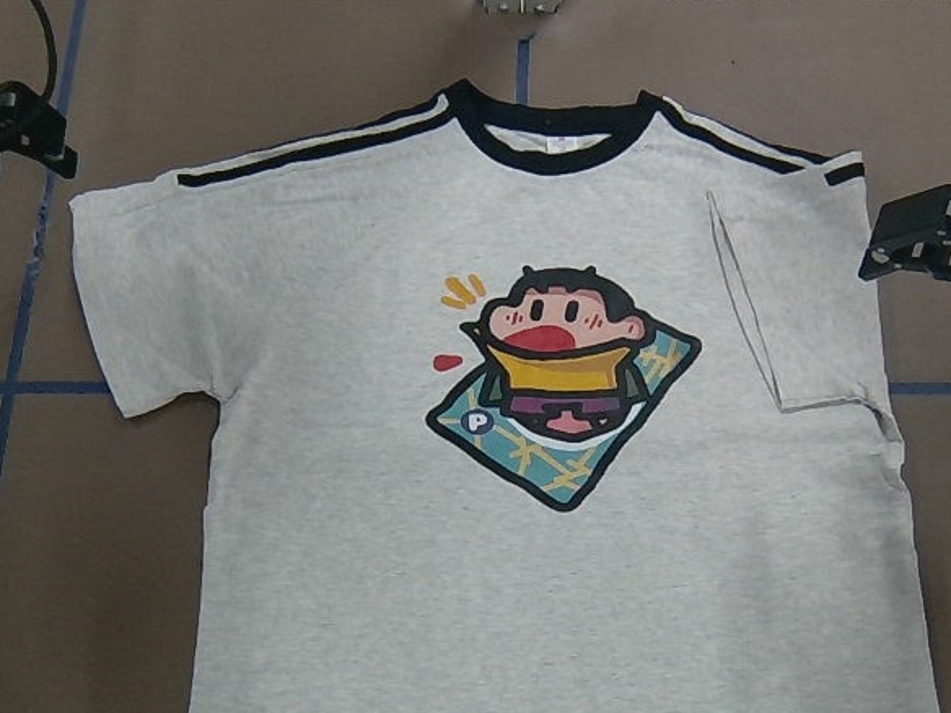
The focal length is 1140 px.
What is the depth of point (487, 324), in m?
0.915
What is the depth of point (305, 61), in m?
1.015
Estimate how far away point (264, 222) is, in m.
0.946
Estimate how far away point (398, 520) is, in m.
0.856
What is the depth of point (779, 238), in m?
0.944
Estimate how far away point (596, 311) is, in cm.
92.1
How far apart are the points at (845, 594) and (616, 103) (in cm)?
47.5
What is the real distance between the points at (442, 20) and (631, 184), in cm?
24.0
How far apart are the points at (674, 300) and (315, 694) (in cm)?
42.2
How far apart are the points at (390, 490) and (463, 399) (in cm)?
9.5
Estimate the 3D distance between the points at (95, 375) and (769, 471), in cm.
53.3
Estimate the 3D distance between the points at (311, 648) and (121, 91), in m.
0.532
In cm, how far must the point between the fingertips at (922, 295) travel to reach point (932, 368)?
17.4
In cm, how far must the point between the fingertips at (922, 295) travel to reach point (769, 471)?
18.4
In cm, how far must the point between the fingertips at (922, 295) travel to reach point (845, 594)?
22.4
